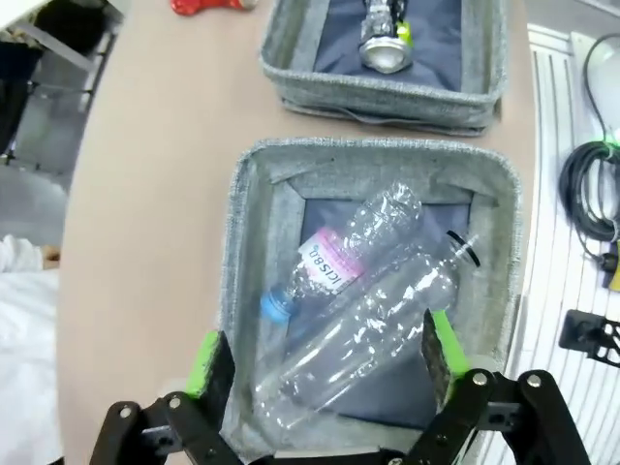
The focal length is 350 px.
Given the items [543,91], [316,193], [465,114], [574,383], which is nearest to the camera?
[465,114]

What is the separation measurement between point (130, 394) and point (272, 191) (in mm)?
327

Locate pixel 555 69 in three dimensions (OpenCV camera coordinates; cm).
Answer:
(40.4, -27.7, 42.9)

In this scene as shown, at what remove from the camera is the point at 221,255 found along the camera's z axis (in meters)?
0.376

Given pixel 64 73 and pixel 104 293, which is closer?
pixel 104 293

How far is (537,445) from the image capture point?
0.069 m

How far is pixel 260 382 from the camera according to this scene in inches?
12.98

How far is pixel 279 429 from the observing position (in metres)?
0.314

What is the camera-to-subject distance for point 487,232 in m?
0.285

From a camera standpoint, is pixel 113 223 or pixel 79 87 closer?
pixel 113 223

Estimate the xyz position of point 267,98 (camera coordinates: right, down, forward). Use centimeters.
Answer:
(-4.8, -16.0, 38.0)

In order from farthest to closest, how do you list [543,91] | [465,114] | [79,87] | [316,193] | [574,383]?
[79,87], [543,91], [574,383], [316,193], [465,114]

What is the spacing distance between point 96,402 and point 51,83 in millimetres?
2150

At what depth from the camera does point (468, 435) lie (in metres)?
0.072

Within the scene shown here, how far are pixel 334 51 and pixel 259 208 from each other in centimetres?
20.1

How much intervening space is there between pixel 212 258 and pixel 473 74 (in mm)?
349

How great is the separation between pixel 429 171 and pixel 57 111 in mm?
2216

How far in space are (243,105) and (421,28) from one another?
22.7 centimetres

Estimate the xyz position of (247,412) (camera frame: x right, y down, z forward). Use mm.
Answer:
(-62, 173, 316)

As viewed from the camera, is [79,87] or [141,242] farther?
[79,87]

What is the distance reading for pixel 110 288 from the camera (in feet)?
1.340

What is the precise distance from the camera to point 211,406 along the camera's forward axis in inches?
4.05

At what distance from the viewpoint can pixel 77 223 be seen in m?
0.432
